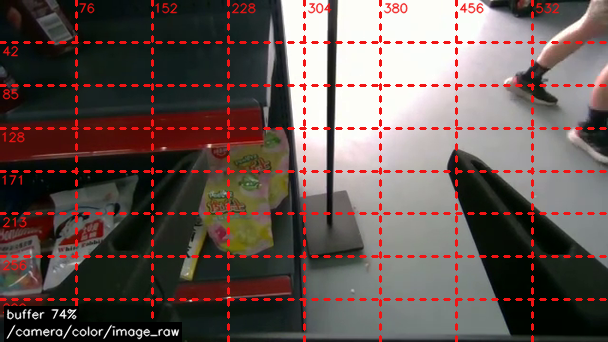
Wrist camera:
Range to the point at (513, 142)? 164 cm
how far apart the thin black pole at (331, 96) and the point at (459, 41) 190 cm
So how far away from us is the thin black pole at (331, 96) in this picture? 86 cm
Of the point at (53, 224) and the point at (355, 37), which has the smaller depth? The point at (53, 224)
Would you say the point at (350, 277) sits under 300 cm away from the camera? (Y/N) Y
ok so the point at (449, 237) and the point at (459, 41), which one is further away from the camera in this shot The point at (459, 41)
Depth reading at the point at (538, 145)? 162 cm
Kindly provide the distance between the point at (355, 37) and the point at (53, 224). 219 cm
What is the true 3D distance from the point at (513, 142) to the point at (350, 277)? 117 cm
